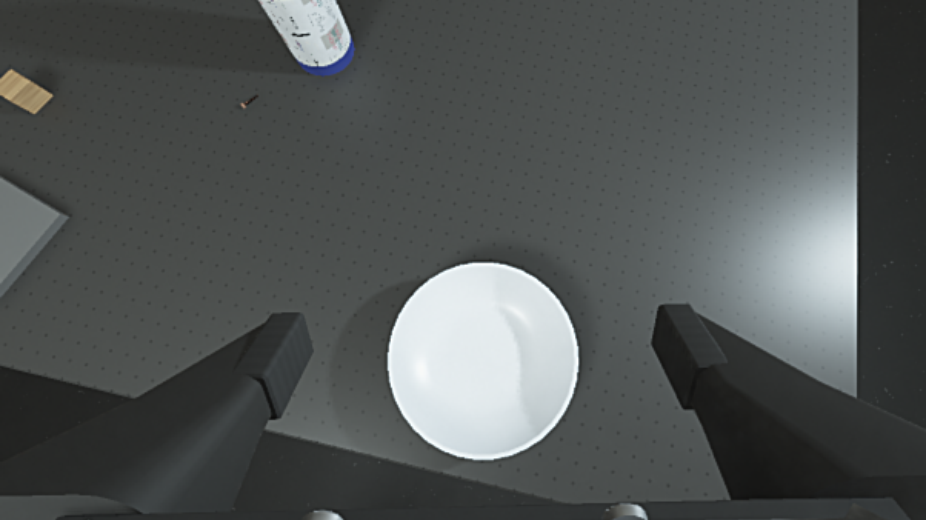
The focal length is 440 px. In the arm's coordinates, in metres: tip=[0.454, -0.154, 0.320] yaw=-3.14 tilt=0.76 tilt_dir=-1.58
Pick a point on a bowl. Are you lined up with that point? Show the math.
Bowl: at (483, 360)
Where the gripper would land, going straight down: (486, 352)
Offset right in the picture ≈ -0.003 m
Offset up in the picture ≈ -0.007 m
Picture right, in the arm's axes = (cos(yaw), sin(yaw)) = (cos(-3.14), sin(-3.14)) = (-1.000, -0.002)
Picture up, in the arm's axes = (-sin(yaw), cos(yaw)) = (0.002, -1.000)
Move = offset right × picture right + offset up × picture up = -0.003 × (-1.000, -0.002) + (-0.007) × (0.002, -1.000) = (0.003, 0.007) m
Target = tip + move = (0.454, -0.154) + (0.003, 0.007) = (0.457, -0.147) m
Distance to move = √(0.003² + 0.007²) = 0.008 m
Lined up (within 0.02 m)? 0.008 < 0.02, so yes
